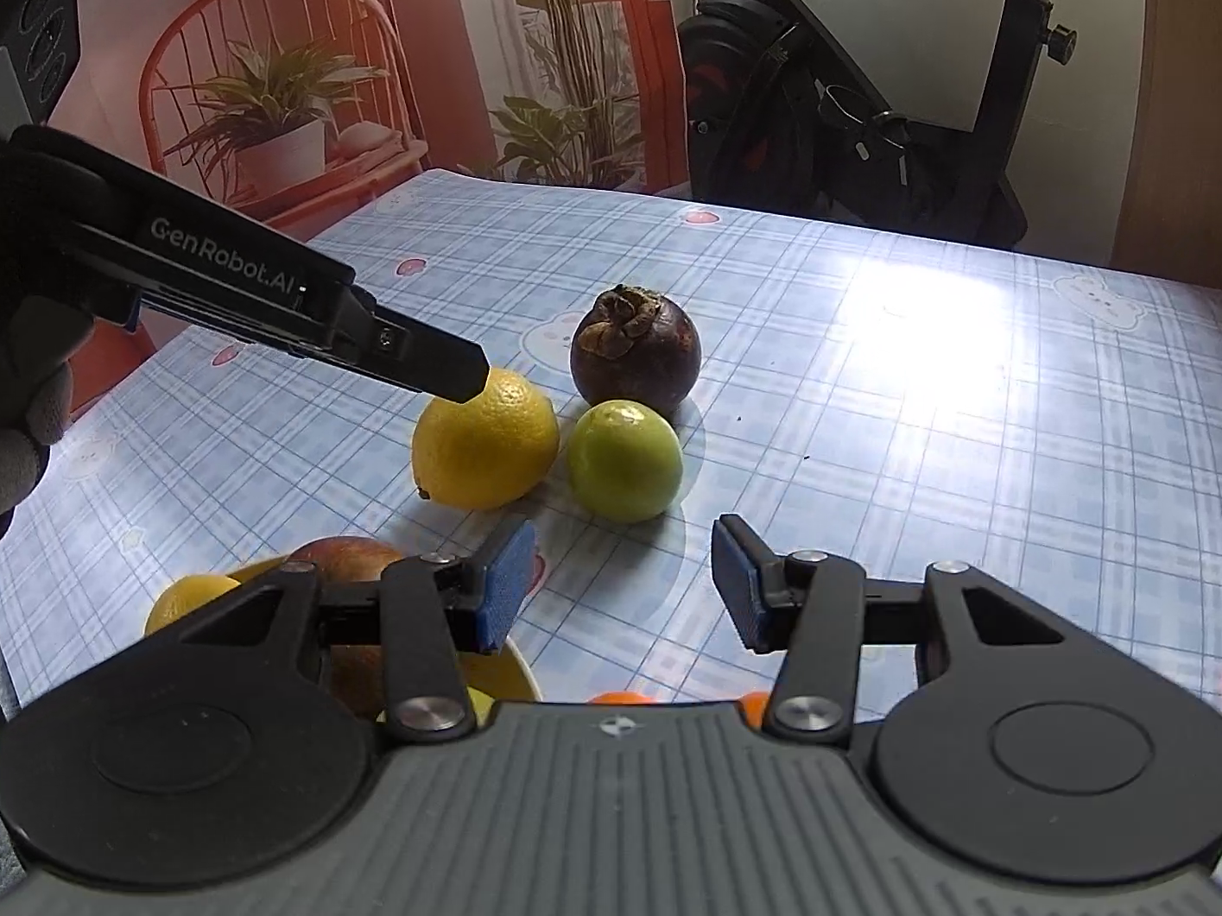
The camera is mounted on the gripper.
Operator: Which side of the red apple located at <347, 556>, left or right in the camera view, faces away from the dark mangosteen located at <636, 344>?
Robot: Left
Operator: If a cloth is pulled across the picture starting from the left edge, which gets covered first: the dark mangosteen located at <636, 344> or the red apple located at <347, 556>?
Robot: The red apple
